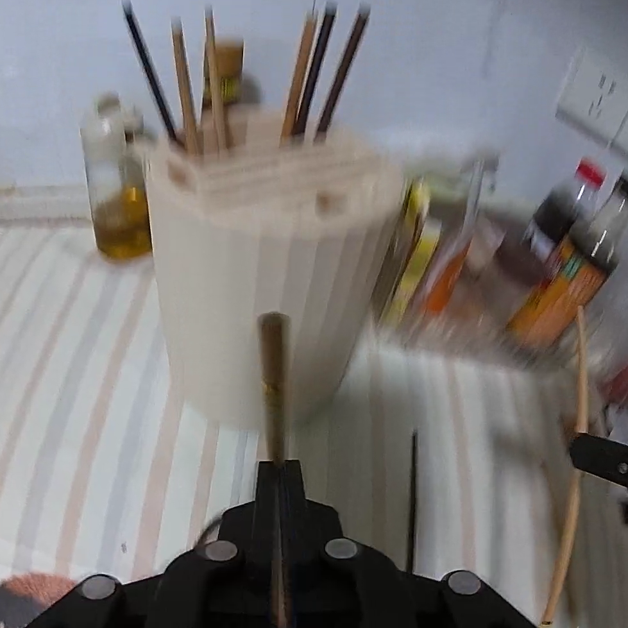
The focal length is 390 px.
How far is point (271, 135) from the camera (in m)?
0.220
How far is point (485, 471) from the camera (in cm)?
31.6
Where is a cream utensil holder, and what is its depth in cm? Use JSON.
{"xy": [258, 227], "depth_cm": 15.9}
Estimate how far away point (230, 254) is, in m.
0.173
